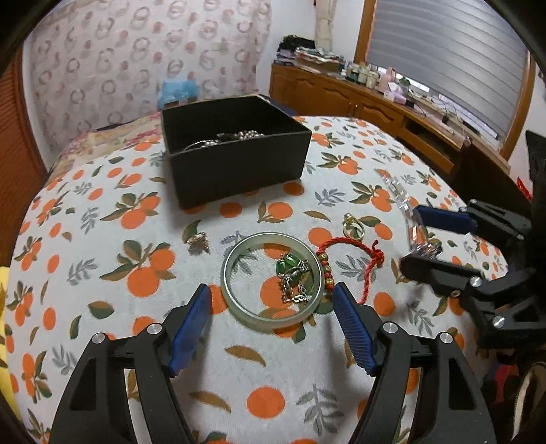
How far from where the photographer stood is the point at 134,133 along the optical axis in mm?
878

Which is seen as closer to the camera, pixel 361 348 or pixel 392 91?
pixel 361 348

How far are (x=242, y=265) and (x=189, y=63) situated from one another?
2.11 meters

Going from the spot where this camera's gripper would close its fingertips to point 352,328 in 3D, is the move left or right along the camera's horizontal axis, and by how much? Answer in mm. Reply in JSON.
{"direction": "right", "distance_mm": 37}

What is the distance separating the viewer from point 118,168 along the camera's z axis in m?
0.21

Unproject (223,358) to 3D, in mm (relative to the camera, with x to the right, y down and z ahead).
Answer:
(-30, 75, 107)

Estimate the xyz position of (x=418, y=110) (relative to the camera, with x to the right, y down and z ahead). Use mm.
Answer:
(1100, -919, 1102)

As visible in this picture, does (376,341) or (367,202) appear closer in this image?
(376,341)

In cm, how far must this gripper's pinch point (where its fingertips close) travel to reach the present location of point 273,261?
2.7

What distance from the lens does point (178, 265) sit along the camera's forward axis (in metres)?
0.14

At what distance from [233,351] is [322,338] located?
0.188 feet

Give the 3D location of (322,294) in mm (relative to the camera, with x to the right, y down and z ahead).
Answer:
(34, 42, 137)

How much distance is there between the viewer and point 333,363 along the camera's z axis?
0.363 ft

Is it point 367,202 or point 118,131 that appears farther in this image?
point 118,131

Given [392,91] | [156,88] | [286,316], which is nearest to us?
[286,316]

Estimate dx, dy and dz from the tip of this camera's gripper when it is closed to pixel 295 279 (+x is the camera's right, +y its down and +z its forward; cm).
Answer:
(1.6, -0.2, 1.3)

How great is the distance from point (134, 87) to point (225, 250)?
2057 millimetres

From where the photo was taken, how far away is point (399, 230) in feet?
0.63

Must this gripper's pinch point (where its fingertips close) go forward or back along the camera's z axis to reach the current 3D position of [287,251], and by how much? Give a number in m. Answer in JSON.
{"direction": "forward", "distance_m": 0.031}

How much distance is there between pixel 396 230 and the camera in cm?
19.2

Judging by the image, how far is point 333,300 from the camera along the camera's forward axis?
0.11 m

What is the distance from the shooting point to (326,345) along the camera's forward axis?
0.12 meters

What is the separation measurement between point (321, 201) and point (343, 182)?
2.00 inches

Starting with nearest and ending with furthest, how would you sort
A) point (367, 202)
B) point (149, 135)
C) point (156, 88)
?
point (367, 202), point (149, 135), point (156, 88)

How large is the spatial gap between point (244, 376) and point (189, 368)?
33 millimetres

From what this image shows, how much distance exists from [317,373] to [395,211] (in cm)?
19.0

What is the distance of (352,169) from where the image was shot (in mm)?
252
